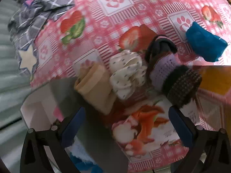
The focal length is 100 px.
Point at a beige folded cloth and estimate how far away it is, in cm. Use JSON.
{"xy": [95, 87], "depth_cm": 13.3}
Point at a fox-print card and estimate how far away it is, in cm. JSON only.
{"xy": [145, 126], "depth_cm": 12.9}
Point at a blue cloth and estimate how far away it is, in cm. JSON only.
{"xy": [205, 44], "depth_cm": 12.5}
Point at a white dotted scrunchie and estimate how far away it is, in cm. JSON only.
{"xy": [127, 74], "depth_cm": 13.0}
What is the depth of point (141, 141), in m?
0.13
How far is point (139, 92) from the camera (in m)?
0.19
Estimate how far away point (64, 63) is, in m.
0.20
